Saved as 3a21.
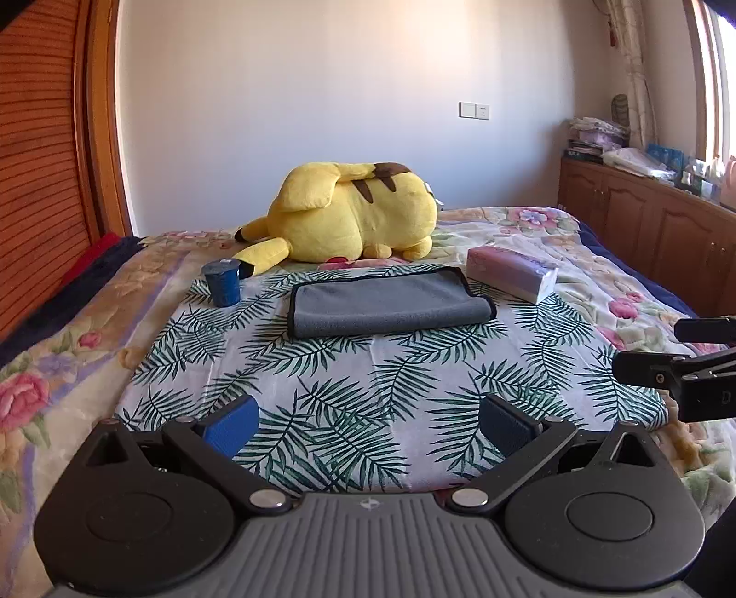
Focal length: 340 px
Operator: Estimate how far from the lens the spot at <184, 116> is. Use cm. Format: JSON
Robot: {"estimate_cm": 135.3}
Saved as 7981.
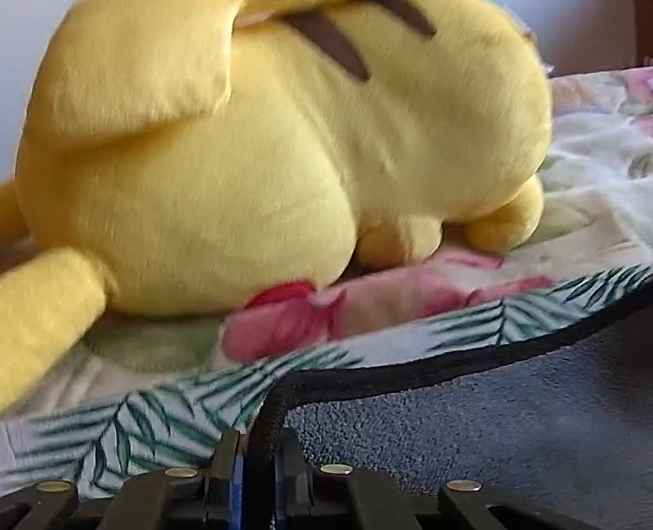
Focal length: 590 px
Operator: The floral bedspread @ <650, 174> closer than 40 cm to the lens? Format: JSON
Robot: {"estimate": false}
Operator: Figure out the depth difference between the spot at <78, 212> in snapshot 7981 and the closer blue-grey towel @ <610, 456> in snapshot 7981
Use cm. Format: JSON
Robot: {"estimate_cm": 12.3}
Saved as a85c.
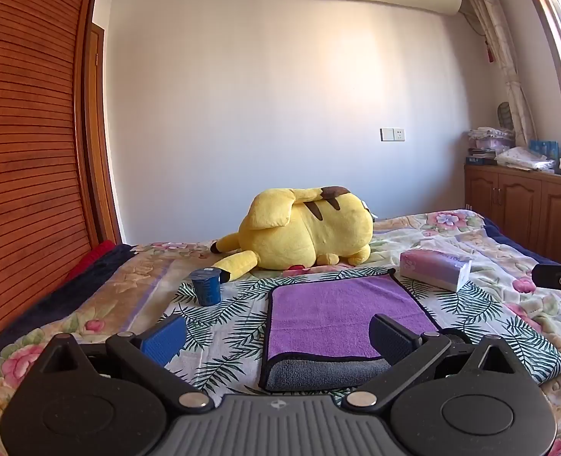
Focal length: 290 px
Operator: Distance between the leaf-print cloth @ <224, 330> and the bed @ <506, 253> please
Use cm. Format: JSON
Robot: {"estimate_cm": 85.3}
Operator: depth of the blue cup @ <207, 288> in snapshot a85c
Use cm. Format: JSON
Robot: {"estimate_cm": 55.7}
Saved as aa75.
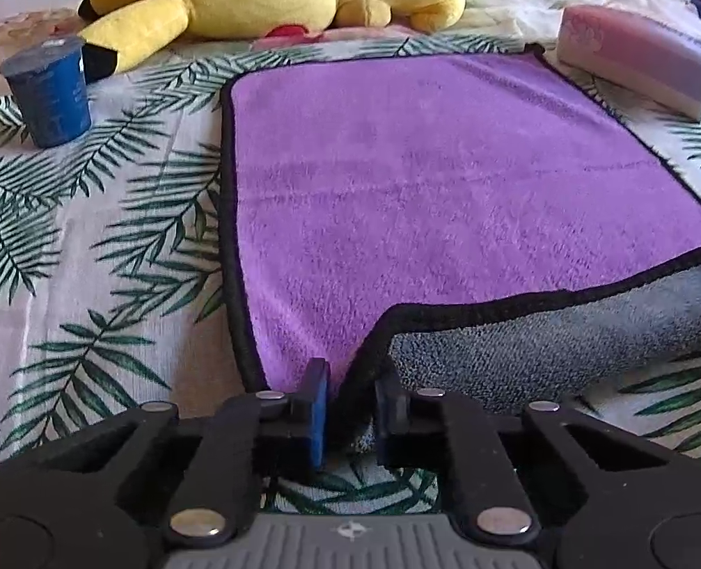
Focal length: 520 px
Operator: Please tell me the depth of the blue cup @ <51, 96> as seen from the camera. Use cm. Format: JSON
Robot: {"estimate_cm": 29.9}
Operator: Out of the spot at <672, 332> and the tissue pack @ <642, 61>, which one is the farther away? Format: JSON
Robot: {"estimate": "tissue pack @ <642, 61>"}
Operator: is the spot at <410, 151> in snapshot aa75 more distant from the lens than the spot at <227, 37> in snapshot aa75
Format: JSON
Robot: {"estimate": false}
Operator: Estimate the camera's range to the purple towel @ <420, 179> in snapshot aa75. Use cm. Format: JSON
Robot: {"estimate_cm": 28.2}
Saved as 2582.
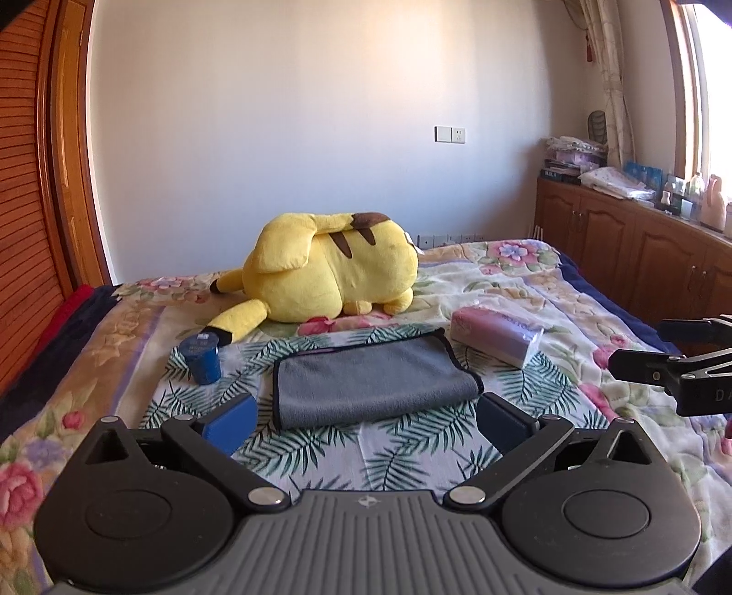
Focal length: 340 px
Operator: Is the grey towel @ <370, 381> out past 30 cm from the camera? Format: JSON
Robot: {"estimate": true}
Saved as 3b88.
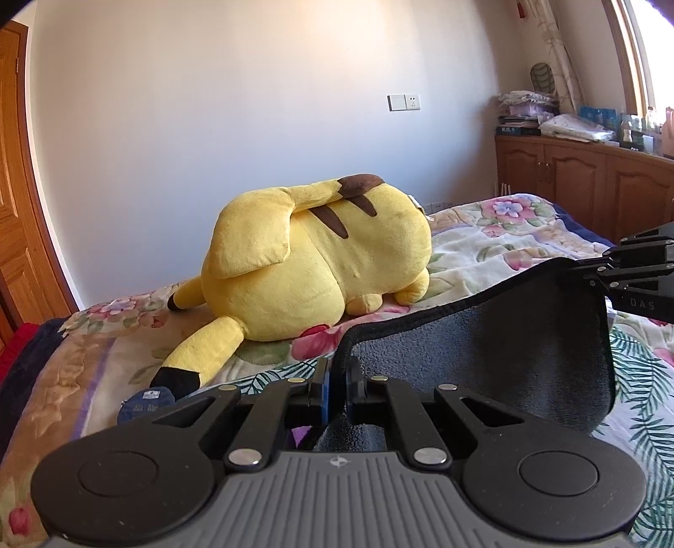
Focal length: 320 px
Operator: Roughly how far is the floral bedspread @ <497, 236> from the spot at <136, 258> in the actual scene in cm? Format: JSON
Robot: {"estimate_cm": 154.6}
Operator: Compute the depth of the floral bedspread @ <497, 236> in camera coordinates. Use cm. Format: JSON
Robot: {"estimate_cm": 71.9}
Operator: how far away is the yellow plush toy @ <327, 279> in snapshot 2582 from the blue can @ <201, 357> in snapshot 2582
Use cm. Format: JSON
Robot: {"estimate_cm": 31.7}
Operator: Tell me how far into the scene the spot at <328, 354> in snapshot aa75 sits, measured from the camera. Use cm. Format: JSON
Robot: {"estimate_cm": 19.9}
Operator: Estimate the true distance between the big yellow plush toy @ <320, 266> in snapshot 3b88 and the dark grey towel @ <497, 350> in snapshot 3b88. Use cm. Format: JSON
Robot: {"estimate_cm": 31.0}
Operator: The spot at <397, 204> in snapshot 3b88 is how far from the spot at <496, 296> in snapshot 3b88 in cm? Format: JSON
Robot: {"estimate_cm": 31.1}
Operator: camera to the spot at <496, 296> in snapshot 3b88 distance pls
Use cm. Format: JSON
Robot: {"estimate_cm": 21.7}
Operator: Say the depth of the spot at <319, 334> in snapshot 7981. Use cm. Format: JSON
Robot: {"estimate_cm": 33.8}
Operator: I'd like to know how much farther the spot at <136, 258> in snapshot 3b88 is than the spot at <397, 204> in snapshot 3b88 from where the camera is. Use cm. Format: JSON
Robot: {"estimate_cm": 83.7}
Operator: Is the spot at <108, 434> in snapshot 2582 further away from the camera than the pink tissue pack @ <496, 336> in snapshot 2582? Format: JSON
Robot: {"estimate": false}
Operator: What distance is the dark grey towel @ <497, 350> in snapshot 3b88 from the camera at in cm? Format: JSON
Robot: {"estimate_cm": 20.0}
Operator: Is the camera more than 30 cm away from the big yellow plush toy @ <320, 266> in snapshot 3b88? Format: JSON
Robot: {"estimate": true}
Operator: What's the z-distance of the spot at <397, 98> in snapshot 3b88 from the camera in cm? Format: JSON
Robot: {"estimate_cm": 133.4}
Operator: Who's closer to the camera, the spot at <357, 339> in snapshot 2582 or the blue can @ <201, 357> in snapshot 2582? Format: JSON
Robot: {"estimate": "blue can @ <201, 357> in snapshot 2582"}
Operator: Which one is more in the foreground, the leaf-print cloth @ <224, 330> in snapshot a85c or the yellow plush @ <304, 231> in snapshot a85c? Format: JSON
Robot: {"estimate": "leaf-print cloth"}
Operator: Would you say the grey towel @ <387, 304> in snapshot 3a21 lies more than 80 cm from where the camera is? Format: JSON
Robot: {"estimate": false}
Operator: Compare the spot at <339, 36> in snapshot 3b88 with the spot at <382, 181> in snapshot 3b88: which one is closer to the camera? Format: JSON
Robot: {"estimate": "spot at <382, 181> in snapshot 3b88"}
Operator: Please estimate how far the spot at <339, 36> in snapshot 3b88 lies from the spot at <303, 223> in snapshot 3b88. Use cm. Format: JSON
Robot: {"estimate_cm": 129.4}
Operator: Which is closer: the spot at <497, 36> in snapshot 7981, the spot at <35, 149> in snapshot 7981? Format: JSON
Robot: {"estimate": "spot at <35, 149> in snapshot 7981"}
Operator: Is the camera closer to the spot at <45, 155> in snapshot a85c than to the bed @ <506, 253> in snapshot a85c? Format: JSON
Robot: {"estimate": true}
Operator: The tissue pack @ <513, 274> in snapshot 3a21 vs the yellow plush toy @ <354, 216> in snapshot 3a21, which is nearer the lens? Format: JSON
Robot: {"estimate": "tissue pack"}
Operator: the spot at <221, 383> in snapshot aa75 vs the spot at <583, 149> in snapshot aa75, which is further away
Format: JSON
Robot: {"estimate": "spot at <583, 149> in snapshot aa75"}
